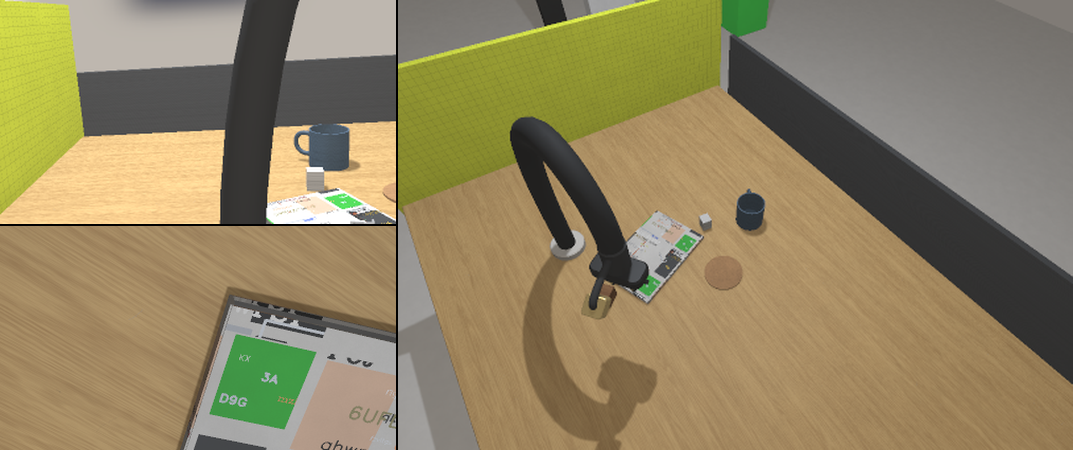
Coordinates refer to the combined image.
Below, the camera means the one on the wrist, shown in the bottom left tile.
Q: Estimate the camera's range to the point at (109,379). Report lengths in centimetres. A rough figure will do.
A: Its depth is about 35 cm.
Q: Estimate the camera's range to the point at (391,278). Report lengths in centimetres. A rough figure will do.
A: Its depth is about 32 cm.
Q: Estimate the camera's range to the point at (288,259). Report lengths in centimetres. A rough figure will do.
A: Its depth is about 31 cm.
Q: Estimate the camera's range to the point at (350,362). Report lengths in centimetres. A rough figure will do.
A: Its depth is about 33 cm.
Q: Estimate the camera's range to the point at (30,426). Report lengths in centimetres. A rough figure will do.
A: Its depth is about 36 cm.
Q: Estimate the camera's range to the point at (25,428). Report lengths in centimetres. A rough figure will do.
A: Its depth is about 36 cm.
